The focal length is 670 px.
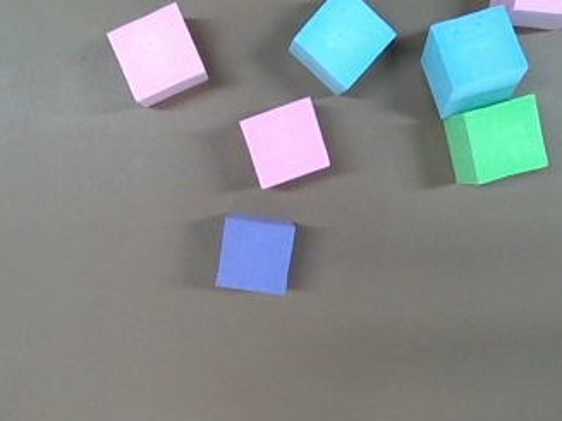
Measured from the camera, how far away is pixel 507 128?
573mm

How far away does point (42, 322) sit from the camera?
62.9 cm

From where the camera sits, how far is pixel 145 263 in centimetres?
63.0

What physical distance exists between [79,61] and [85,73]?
0.012m

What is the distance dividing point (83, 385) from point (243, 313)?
0.578ft

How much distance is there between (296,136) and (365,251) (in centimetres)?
14.0

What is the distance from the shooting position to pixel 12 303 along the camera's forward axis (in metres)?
0.627

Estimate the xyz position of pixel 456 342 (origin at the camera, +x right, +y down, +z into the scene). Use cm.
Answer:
(17.0, 13.0, 65.2)

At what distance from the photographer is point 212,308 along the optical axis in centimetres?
63.7

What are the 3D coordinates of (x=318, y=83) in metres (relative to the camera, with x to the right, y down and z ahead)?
(0.033, -0.114, 0.626)

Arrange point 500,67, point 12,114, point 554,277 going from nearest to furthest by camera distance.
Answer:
point 500,67 → point 12,114 → point 554,277

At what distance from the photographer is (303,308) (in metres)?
0.642

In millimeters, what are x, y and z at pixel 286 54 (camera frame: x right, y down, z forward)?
(3, -140, 622)

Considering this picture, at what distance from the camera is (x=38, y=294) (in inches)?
24.69

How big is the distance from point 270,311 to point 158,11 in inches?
11.33

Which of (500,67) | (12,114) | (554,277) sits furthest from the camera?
(554,277)

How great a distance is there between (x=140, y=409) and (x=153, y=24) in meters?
0.362

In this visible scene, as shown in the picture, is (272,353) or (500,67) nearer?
(500,67)

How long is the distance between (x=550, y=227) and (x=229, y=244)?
1.010ft

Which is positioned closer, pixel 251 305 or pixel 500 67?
pixel 500 67

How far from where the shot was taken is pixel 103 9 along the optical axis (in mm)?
610

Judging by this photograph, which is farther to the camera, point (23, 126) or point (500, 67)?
point (23, 126)

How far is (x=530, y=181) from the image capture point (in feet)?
2.113
